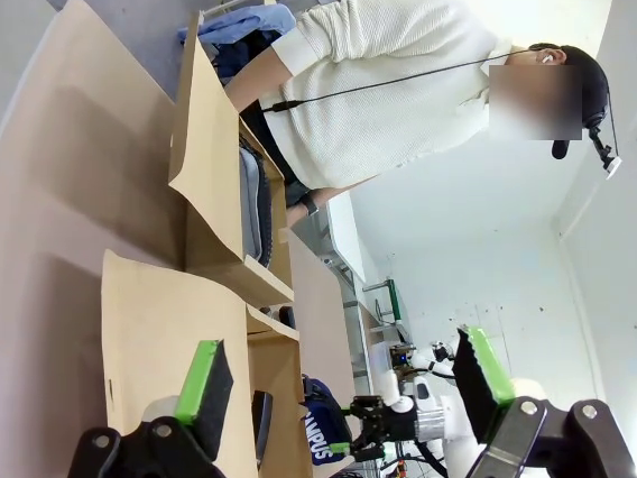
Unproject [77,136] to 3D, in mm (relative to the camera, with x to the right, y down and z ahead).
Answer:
(-246, -105, 357)

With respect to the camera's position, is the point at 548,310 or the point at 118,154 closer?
the point at 118,154

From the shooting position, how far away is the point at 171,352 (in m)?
0.32

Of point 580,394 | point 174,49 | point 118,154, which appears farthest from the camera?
point 580,394

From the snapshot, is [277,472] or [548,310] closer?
[277,472]

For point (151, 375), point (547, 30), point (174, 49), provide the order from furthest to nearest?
point (547, 30) > point (174, 49) > point (151, 375)

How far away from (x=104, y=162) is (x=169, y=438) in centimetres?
38.6

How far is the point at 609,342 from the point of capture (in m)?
3.12

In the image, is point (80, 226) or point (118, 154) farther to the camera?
point (118, 154)

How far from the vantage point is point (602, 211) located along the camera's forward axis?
124.03 inches

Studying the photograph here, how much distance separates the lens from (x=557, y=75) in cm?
72.6

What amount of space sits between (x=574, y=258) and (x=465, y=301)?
1308mm

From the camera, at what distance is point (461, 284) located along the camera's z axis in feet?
13.22

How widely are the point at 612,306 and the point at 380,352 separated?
95.17 inches

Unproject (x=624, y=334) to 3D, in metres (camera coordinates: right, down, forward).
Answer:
(2.776, 0.875, 2.888)

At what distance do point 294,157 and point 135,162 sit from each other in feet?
1.76

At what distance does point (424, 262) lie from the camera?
13.965 ft

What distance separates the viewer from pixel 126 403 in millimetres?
258

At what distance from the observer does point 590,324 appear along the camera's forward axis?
346.1cm

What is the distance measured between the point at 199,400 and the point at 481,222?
430.8 centimetres

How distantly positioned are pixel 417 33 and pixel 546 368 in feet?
12.14

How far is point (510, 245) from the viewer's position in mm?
4068

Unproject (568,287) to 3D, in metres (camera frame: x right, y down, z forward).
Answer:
(2.600, 0.511, 3.675)
